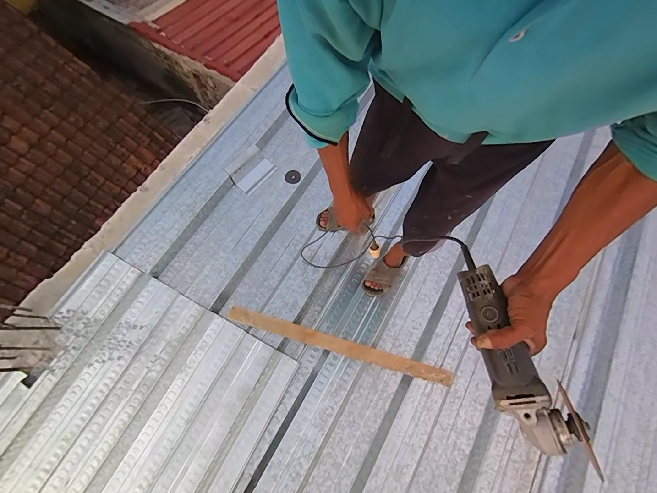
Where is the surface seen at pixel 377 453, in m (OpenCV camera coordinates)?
(0.179, 0.757, 1.075)

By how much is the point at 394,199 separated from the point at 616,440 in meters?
1.278

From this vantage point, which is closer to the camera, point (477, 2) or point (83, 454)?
point (477, 2)

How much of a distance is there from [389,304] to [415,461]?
0.568 m

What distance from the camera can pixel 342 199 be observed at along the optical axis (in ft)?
2.061

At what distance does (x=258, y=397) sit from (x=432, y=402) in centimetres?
66.6

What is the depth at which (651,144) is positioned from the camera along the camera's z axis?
33.0 centimetres

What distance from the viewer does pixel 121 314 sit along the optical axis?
1270 mm

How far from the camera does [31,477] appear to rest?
1108 millimetres

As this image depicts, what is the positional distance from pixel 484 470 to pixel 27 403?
174.8 cm

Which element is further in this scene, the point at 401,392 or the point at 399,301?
the point at 399,301

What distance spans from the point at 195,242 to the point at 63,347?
67.5cm

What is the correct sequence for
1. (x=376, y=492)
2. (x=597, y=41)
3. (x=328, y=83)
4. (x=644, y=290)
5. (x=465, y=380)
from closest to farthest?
1. (x=597, y=41)
2. (x=328, y=83)
3. (x=376, y=492)
4. (x=465, y=380)
5. (x=644, y=290)

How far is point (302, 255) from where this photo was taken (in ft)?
4.317

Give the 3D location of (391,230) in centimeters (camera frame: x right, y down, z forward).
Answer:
(30.8, -8.0, 143.7)

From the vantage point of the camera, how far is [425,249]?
83.2 centimetres

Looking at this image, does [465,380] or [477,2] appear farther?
[465,380]

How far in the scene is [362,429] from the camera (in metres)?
1.135

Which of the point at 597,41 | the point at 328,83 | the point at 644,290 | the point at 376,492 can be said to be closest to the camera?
the point at 597,41

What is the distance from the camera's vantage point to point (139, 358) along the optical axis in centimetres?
119.2

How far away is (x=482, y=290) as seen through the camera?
437 mm

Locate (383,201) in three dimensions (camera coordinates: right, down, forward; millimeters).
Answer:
(276, -225, 1481)

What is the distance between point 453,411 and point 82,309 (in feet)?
5.246
